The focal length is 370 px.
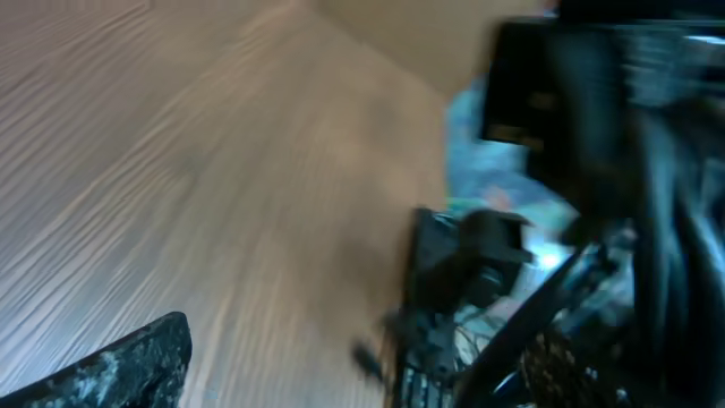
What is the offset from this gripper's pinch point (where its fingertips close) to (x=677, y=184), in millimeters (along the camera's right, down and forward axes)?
(92, -40, 10)

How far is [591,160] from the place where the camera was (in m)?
0.116

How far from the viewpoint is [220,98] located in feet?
1.629

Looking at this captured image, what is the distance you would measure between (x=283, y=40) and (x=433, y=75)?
35.0 cm

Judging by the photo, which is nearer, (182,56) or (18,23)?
(18,23)

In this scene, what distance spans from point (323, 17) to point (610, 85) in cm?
74.0

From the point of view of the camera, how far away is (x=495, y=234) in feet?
1.230

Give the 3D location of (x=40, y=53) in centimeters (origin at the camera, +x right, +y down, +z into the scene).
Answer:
(-35.1, -16.3, 39.6)

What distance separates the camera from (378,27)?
777 millimetres

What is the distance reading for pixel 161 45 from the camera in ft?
1.611

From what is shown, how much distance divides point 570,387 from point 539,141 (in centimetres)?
12.3

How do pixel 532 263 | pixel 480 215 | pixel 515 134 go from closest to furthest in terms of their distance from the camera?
pixel 515 134
pixel 532 263
pixel 480 215

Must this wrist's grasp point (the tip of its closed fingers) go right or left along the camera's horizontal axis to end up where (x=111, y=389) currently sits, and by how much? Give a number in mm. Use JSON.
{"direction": "left", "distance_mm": 44}

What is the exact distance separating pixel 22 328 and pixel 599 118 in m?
0.386

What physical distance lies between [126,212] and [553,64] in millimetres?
376

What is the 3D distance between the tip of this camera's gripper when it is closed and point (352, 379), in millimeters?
325

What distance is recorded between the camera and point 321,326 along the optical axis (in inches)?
15.60

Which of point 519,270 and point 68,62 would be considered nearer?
point 519,270

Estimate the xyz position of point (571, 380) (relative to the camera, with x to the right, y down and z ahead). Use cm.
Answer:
(4.3, 3.6, 7.5)

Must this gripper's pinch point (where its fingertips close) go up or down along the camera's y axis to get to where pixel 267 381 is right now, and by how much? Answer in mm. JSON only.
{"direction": "down", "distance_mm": 130}

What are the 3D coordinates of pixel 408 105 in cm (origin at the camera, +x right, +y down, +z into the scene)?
(9.1, -20.0, 74.7)

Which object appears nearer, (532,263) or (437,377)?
(532,263)

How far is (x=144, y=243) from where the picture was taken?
0.349 metres

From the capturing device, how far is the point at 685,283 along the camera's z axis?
97 mm

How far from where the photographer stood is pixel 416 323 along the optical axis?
427mm

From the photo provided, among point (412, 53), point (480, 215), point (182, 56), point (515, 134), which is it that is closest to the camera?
point (515, 134)

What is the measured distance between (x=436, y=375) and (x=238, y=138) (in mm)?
373
